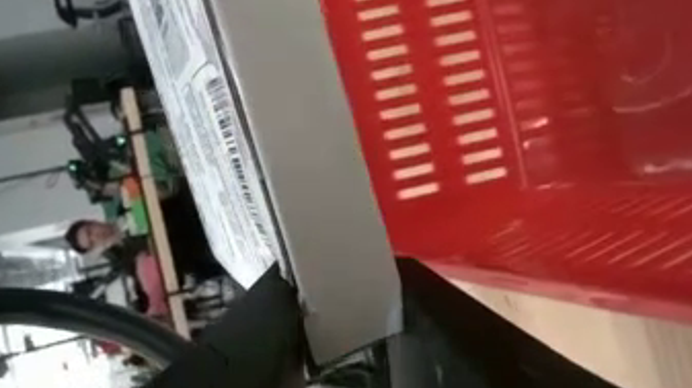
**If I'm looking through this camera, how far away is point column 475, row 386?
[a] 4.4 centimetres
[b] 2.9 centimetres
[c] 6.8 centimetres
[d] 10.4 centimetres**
c

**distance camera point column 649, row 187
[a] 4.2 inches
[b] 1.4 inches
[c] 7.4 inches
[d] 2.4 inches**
c

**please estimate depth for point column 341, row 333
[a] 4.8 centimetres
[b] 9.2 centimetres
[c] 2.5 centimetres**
b

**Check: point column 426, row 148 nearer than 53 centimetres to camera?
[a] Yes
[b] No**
a

